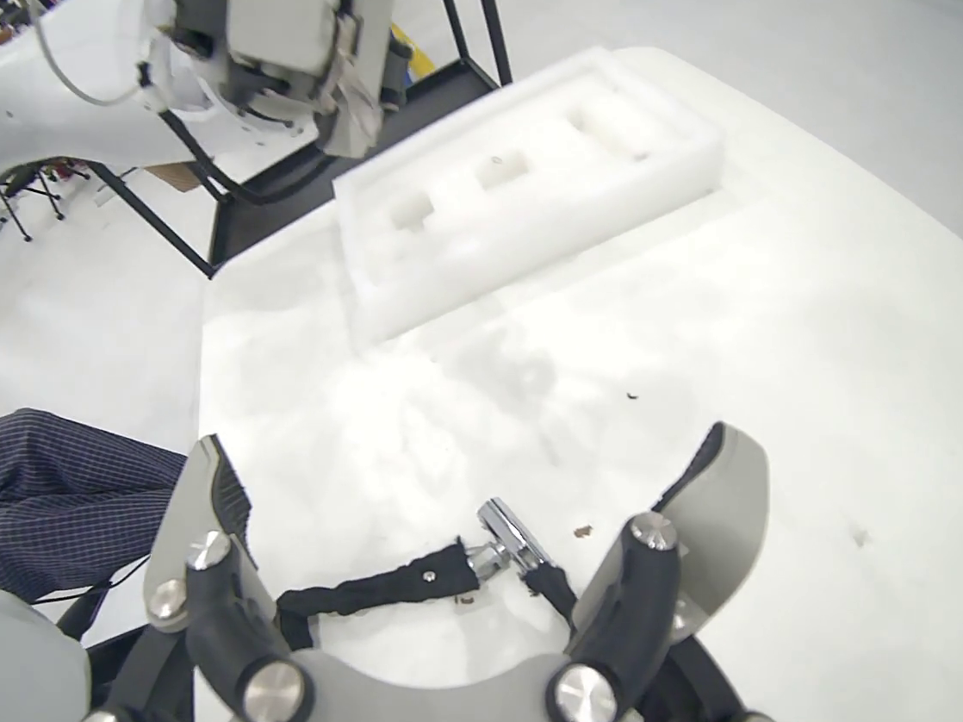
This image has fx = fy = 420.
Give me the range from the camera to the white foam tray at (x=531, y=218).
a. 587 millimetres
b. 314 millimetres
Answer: b. 314 millimetres
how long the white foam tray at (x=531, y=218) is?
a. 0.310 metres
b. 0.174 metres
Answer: a. 0.310 metres
